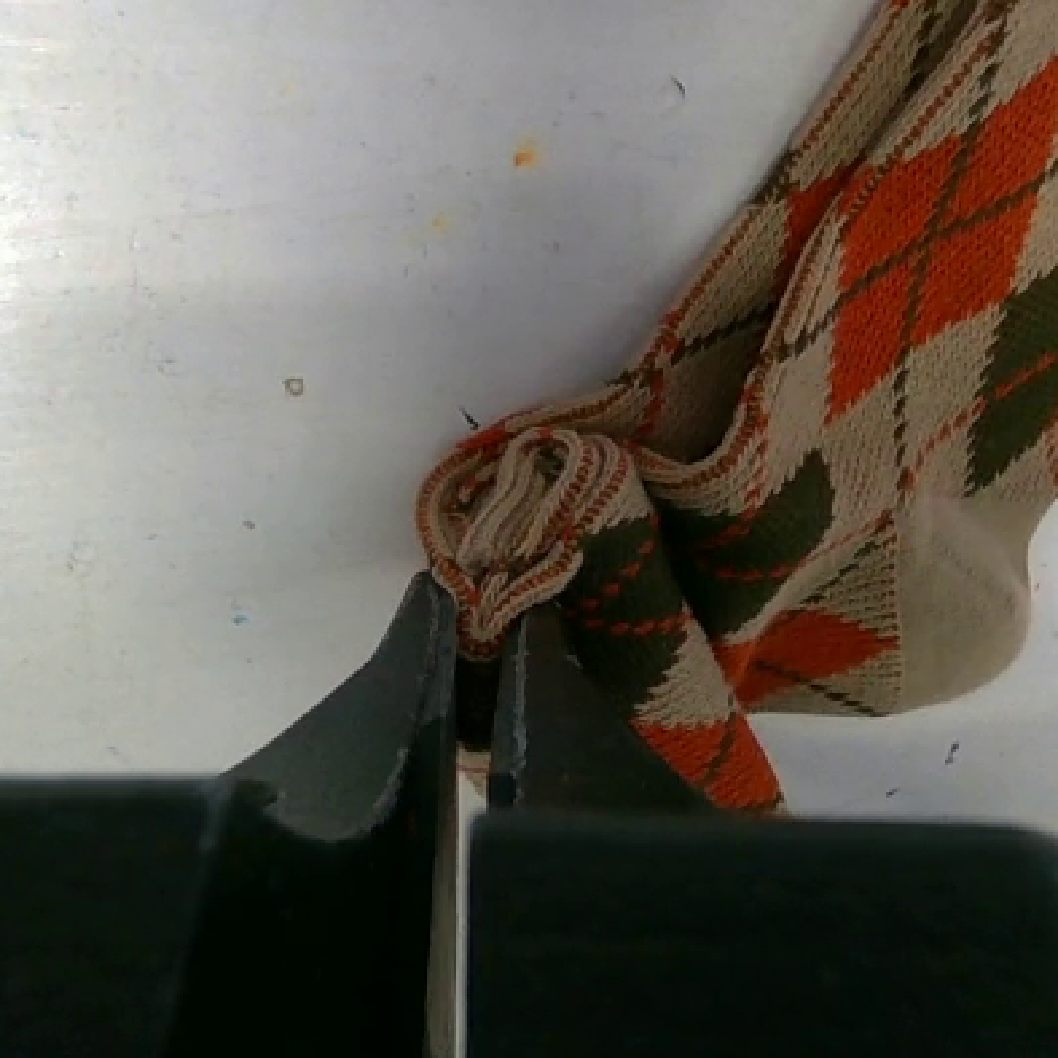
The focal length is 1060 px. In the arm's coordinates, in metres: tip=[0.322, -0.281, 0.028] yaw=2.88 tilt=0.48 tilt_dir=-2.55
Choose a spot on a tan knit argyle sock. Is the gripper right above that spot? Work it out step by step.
Tan knit argyle sock: at (785, 516)
Spot straight below the gripper: (462, 532)
Offset right in the picture ≈ 0.045 m
Offset up in the picture ≈ 0.007 m
Picture right, in the arm's axes = (cos(yaw), sin(yaw)) = (cos(2.88), sin(2.88)) = (-0.966, 0.259)
Picture up, in the arm's axes = (-sin(yaw), cos(yaw)) = (-0.259, -0.966)
Move = offset right × picture right + offset up × picture up = 0.045 × (-0.966, 0.259) + 0.007 × (-0.259, -0.966) = (-0.045, 0.005) m
Goal = tip + move = (0.322, -0.281) + (-0.045, 0.005) = (0.277, -0.276) m
Distance to move = √((-0.045)² + 0.005²) = 0.045 m
Lined up (within 0.02 m)? 0.045 ≥ 0.02, so no
